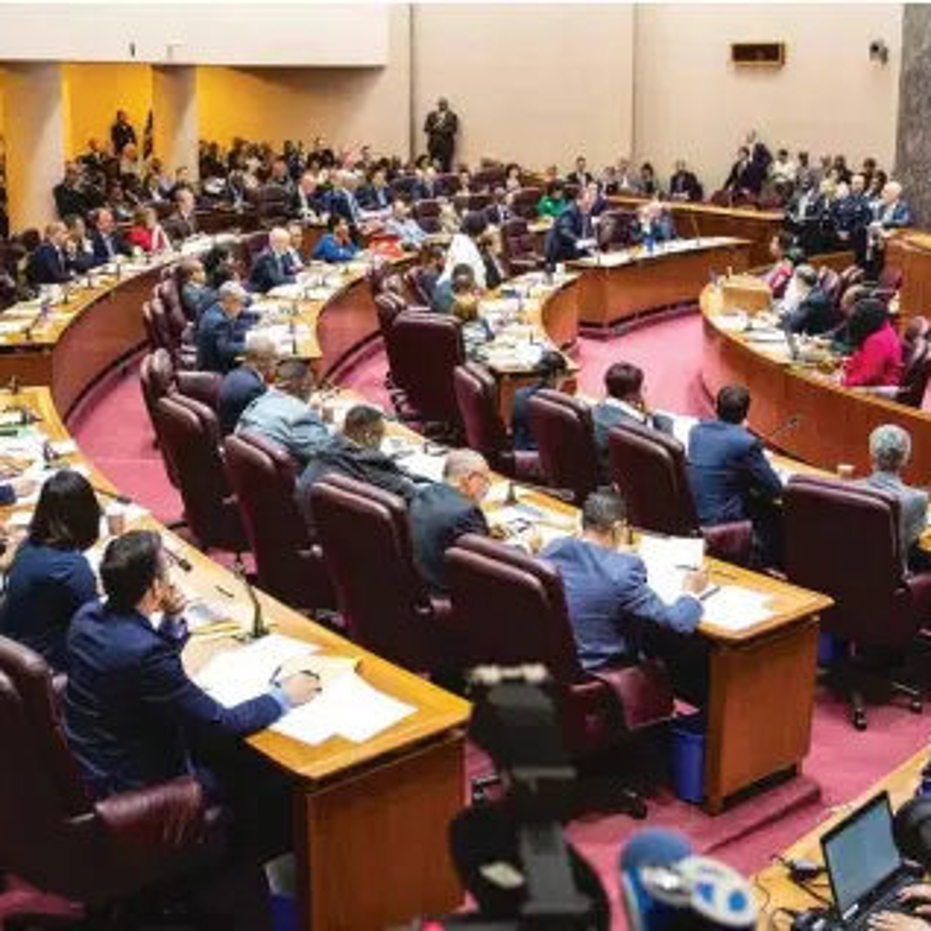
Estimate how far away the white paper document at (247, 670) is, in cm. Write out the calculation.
Edge pixels: (203, 689), (313, 646)
Real size ~ 35.2 cm
Apparent size = sqrt((313 - 203)**2 + (689 - 646)**2) = 118 px
Focal length ~ 1540 px
Distance from the camera = focal length * real size / apparent size = 1540 * 35.2 / 118 = 459.4 cm
